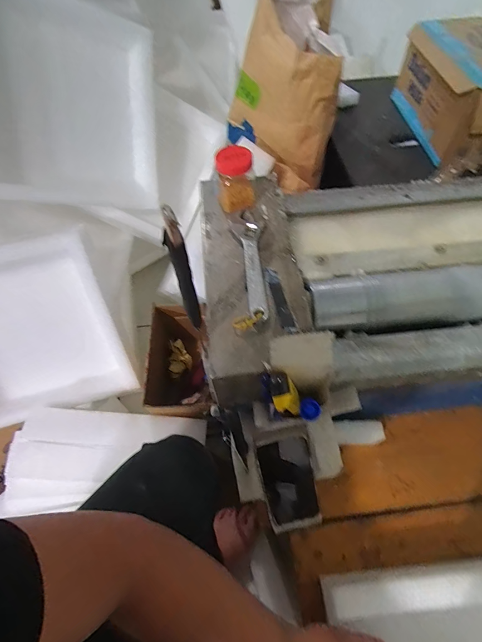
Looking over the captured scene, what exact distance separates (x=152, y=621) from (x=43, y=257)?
2.217 feet

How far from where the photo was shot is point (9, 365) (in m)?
0.87

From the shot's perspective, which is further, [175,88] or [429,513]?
[175,88]

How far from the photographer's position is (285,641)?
0.35 metres

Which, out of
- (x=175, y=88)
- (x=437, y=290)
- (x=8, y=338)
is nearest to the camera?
(x=437, y=290)

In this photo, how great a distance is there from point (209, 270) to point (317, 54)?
78.9 cm

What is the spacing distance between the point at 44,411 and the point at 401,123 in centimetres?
130.0

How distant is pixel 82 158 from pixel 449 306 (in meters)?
0.88

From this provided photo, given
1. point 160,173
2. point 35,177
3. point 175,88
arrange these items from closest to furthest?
point 35,177 < point 160,173 < point 175,88

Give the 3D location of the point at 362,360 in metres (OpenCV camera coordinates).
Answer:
(0.160, 0.052, 0.425)

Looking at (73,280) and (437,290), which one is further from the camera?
(73,280)

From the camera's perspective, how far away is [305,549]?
20.60 inches

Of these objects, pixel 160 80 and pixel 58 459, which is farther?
pixel 160 80

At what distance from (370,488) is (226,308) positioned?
42.3 cm

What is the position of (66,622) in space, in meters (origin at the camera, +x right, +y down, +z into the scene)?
(-0.134, 0.232, 0.249)

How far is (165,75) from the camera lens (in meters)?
1.03

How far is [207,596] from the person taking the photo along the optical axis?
32.2 cm

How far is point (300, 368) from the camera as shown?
0.35 m

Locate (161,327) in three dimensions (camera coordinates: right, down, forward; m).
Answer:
(-0.236, 0.019, 0.955)

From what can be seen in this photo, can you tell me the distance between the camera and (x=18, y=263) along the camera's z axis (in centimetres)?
69.8

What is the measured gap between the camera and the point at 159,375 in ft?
3.36

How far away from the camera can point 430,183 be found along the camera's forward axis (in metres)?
0.59

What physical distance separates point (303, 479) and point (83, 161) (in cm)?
90.7
